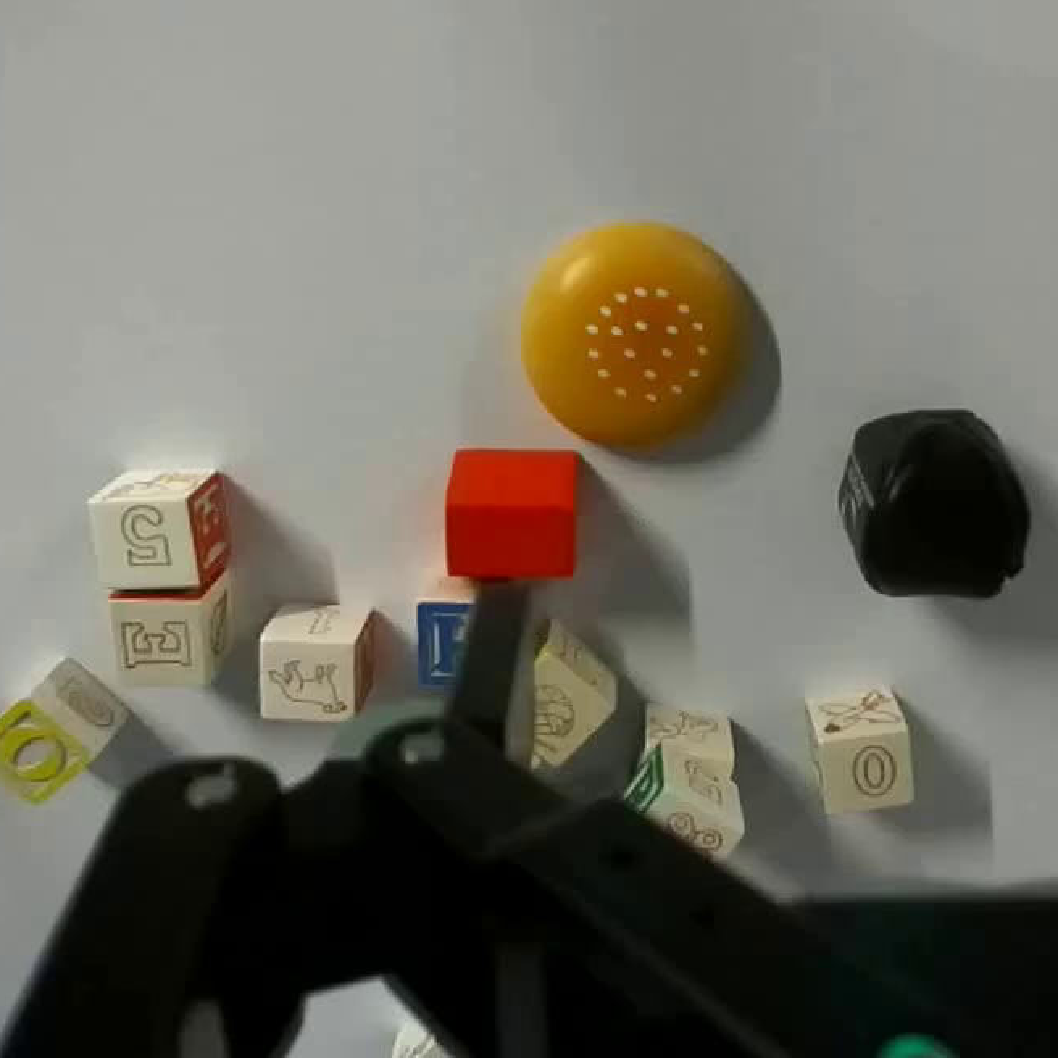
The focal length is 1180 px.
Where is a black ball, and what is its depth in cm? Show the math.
Position in the image: (936, 515)
Edges: (934, 410), (934, 594)
Apparent size = 594 - 410 = 184 px
True size: about 5.4 cm
Depth = focal length * true size / apparent size = 1180 * 5.4 / 184 = 34.6 cm
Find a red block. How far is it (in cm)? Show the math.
Position in the image: (513, 483)
Edges: (445, 514), (574, 514)
Apparent size = 574 - 445 = 129 px
True size: about 3.9 cm
Depth = focal length * true size / apparent size = 1180 * 3.9 / 129 = 35.7 cm
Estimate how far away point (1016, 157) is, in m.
0.35
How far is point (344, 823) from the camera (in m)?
0.11
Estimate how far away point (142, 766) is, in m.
0.42
